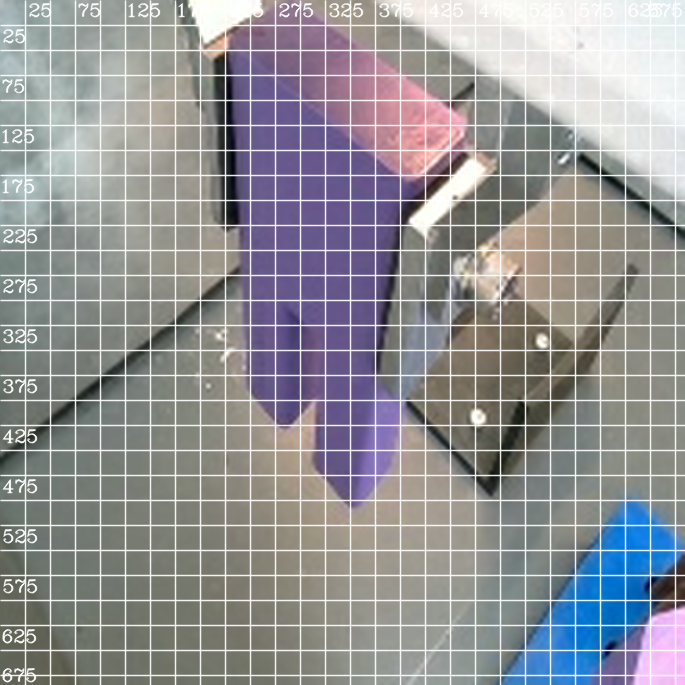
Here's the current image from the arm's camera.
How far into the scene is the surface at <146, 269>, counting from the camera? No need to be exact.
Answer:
0.41 meters.
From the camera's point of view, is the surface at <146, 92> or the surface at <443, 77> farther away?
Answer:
The surface at <443, 77>.
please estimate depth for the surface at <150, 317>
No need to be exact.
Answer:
0.41 meters.
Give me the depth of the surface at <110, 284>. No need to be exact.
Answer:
0.39 meters.
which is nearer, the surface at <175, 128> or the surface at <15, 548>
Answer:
The surface at <15, 548>.
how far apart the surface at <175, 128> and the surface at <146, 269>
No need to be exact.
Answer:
0.08 meters.
